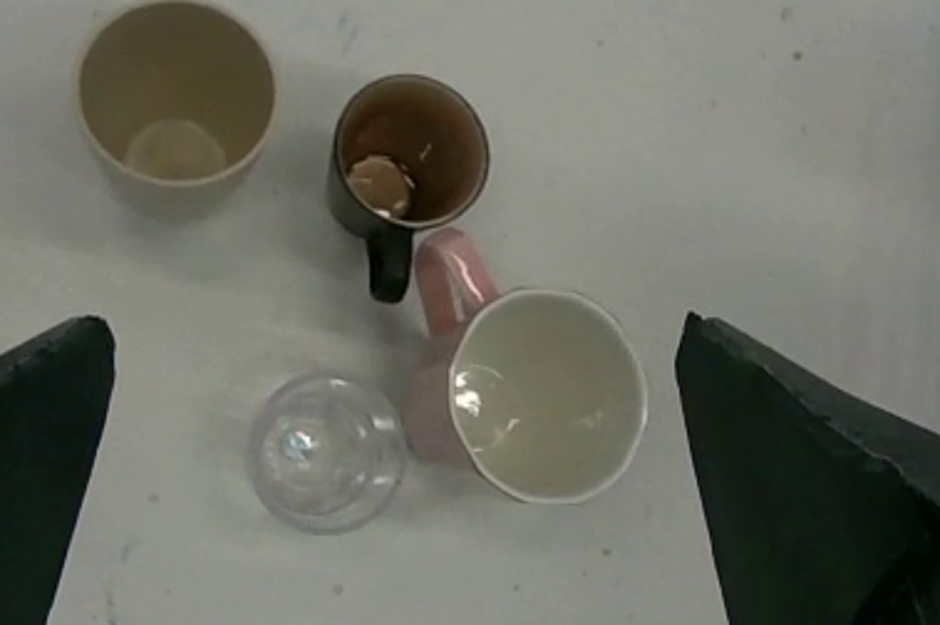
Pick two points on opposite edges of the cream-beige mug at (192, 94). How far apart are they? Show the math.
True size ≈ 7.6 cm
Edges: (78, 94), (276, 94)
Apparent size = 276 - 78 = 198 px
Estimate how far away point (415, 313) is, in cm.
48.1
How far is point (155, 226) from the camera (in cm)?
45.8
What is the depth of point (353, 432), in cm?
45.8
